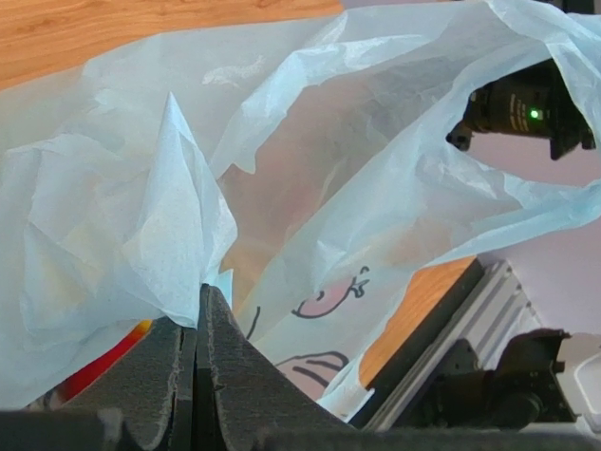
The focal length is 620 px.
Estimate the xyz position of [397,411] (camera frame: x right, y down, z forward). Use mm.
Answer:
(98, 195, 668)

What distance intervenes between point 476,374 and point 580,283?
0.31 metres

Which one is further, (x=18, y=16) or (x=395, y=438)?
(x=18, y=16)

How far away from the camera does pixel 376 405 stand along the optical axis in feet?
2.16

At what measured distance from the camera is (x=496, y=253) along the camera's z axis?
0.95 metres

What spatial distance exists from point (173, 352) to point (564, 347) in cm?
59.9

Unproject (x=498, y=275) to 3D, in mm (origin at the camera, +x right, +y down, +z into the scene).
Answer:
(275, 72, 931)

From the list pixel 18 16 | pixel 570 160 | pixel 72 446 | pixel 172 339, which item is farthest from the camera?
pixel 570 160

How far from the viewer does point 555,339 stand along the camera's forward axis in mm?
642

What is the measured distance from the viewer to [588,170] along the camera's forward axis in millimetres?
840

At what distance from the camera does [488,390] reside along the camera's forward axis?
662 millimetres

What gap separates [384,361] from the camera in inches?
27.03

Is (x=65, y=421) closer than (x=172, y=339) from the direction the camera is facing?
Yes

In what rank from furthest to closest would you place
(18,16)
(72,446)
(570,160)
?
(570,160), (18,16), (72,446)

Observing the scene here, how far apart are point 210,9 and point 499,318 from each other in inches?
22.06

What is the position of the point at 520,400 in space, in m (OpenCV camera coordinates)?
(0.206, 0.167, 0.630)

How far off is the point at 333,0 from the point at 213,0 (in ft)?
0.80

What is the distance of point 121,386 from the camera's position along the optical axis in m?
0.09

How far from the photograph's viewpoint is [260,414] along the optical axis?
0.261 ft

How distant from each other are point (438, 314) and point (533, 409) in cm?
19.4

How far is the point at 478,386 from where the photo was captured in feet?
2.23

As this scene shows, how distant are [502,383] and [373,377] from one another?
0.12m
